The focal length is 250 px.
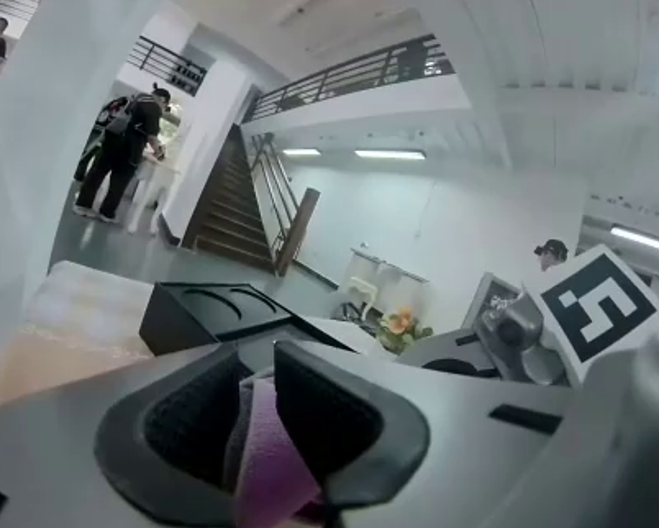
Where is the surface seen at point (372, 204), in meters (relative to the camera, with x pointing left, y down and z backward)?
(-0.703, -0.921, -3.916)

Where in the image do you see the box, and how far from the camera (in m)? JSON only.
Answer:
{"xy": [215, 312], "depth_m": 0.277}

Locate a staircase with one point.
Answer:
(231, 204)

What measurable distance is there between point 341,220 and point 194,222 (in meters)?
2.500

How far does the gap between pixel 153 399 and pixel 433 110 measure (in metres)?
3.001

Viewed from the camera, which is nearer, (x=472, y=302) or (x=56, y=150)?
(x=56, y=150)

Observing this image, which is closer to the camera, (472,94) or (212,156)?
(472,94)

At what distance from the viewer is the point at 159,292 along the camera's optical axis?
0.244 metres

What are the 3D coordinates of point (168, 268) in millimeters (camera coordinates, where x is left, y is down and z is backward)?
(1295, 71, -1745)

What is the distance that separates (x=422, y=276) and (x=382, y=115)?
6.832 feet

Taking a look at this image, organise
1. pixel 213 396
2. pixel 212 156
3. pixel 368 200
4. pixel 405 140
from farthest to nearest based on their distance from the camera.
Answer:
pixel 368 200
pixel 405 140
pixel 212 156
pixel 213 396

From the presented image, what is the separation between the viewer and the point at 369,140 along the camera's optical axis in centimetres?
376.9

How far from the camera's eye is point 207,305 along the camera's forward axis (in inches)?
11.08

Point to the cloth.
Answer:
(266, 453)

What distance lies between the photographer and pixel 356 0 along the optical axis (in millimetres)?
3200

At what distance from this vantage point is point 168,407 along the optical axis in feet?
0.199

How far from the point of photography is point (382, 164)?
153.77 inches

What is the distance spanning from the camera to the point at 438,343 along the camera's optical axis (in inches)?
6.99

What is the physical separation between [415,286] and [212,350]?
3.362 meters

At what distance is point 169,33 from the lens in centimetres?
310.2
